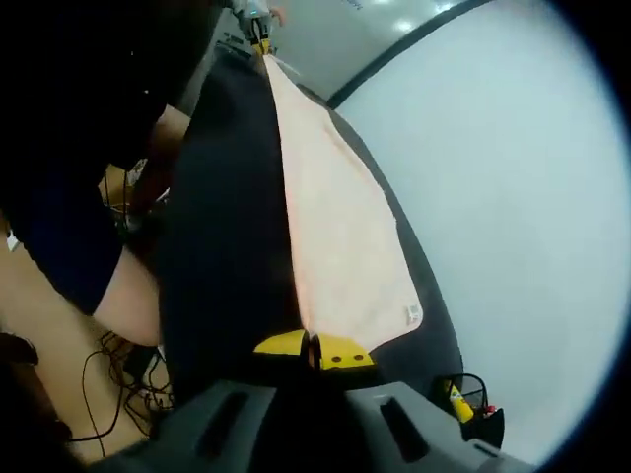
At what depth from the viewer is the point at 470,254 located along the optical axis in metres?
0.507

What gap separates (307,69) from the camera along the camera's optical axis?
0.847m

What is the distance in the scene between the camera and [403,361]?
24.6cm

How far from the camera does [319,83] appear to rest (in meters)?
0.942

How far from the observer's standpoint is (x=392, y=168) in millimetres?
758

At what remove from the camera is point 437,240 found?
59.9 cm

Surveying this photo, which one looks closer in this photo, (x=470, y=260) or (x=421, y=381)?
(x=421, y=381)

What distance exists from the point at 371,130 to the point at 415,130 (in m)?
0.229

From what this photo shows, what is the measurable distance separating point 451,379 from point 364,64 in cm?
137.9

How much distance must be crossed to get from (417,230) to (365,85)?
866mm

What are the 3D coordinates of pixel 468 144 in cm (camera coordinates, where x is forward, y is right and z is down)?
(52.6, 54.1, -32.2)

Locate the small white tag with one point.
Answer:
(414, 315)

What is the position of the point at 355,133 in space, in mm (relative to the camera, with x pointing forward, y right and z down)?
(861, 186, -472)

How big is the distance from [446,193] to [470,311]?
0.397 meters

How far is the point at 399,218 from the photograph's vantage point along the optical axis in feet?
1.973

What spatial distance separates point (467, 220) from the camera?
527mm

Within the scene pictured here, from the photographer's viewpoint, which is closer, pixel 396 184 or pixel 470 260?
pixel 470 260

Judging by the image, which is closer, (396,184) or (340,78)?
(396,184)
